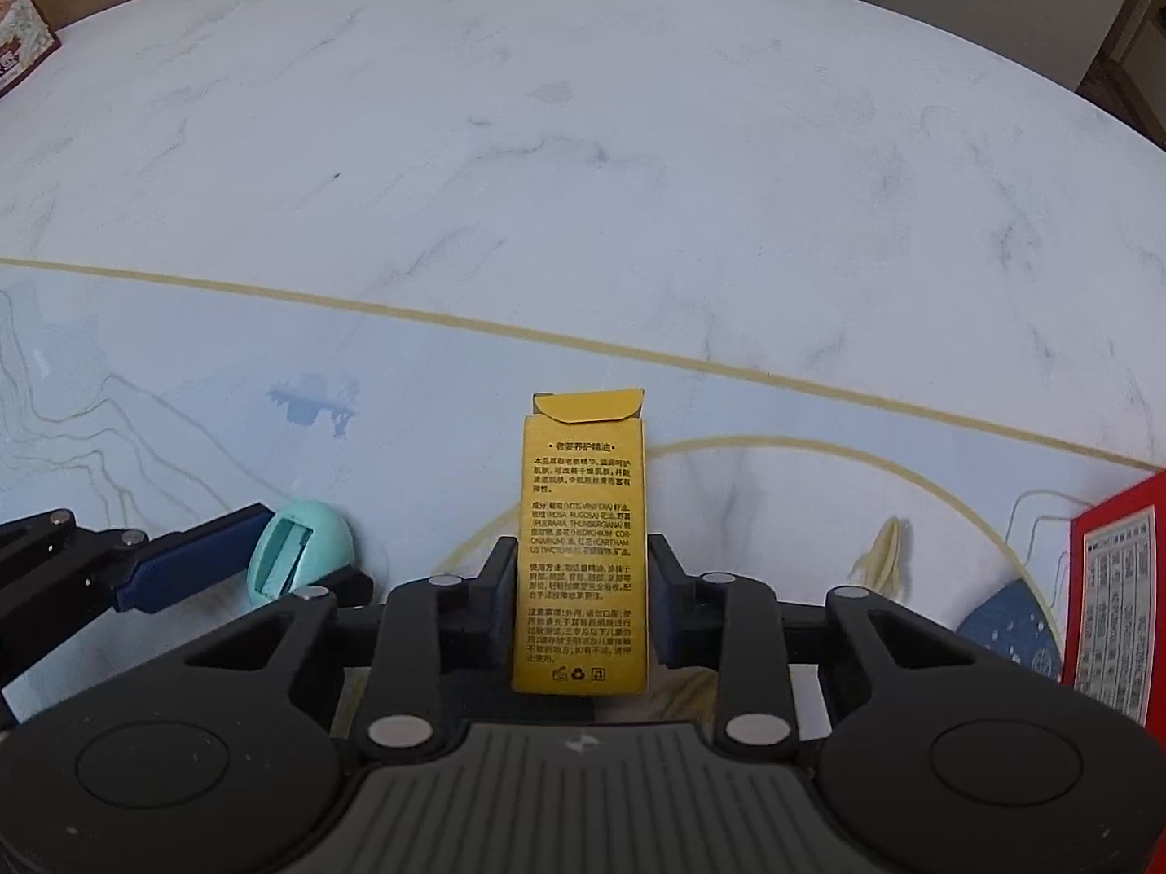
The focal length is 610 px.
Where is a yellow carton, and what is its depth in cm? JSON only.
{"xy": [578, 625], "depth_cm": 12.3}
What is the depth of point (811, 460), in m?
0.185
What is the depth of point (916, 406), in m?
0.192
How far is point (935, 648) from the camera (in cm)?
7.1
